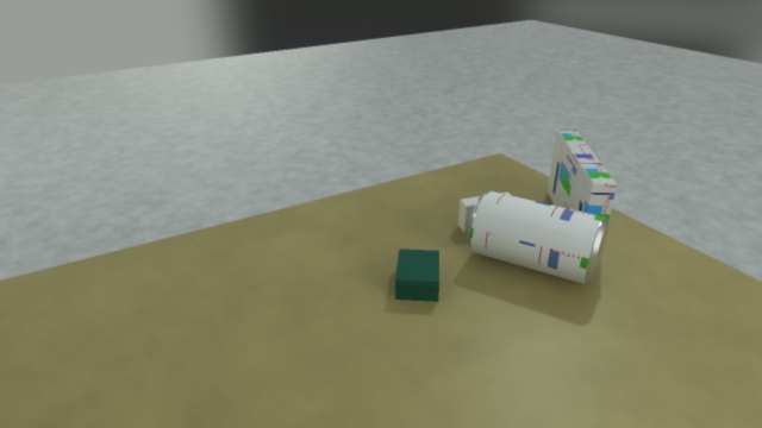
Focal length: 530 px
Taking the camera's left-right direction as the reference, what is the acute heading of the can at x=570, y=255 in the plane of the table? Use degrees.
31°
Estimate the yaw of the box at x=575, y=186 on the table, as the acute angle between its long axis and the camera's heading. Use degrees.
4°
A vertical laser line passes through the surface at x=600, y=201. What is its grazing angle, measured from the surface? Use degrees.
0°
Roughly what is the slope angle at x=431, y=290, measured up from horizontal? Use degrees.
90°
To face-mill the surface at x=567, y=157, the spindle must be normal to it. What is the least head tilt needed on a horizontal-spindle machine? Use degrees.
1°
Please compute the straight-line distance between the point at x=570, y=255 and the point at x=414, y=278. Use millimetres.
143 mm
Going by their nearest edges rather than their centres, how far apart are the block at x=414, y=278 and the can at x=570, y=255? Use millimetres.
33 mm
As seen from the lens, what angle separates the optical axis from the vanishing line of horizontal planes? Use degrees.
29°
